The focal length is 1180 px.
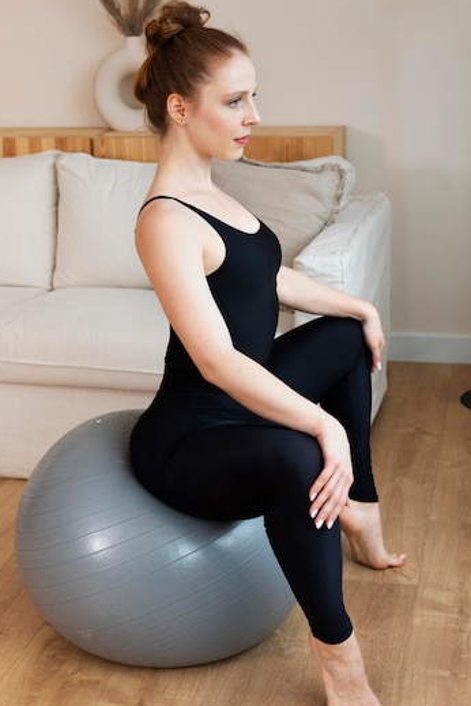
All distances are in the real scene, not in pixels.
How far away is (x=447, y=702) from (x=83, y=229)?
193 cm

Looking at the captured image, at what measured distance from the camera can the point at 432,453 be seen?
328 cm

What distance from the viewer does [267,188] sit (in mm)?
3359

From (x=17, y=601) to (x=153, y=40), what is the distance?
4.07 feet

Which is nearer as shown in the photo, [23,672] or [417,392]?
[23,672]

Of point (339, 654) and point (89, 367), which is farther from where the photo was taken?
point (89, 367)

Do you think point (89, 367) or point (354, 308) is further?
point (89, 367)

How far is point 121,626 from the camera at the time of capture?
2180 mm

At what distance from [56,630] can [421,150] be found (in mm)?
2212

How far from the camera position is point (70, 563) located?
7.14 ft

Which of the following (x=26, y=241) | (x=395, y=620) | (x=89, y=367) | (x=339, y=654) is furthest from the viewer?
(x=26, y=241)

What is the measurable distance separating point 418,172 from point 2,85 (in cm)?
151

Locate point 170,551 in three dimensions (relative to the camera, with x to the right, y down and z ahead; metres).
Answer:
(-0.12, 0.36, 2.16)

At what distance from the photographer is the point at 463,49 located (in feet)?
12.5

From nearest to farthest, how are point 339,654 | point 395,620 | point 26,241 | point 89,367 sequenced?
1. point 339,654
2. point 395,620
3. point 89,367
4. point 26,241

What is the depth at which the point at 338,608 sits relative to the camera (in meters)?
2.03

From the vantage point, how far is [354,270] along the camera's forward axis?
303cm

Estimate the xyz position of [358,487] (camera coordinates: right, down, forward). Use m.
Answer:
(0.26, 0.29, 2.54)

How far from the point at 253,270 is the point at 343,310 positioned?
338 millimetres

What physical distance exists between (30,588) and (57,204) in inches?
66.9

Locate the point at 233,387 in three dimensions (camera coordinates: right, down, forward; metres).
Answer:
(0.00, 0.06, 2.02)

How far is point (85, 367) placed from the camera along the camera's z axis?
10.1 ft

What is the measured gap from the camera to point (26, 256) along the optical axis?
3.63 m
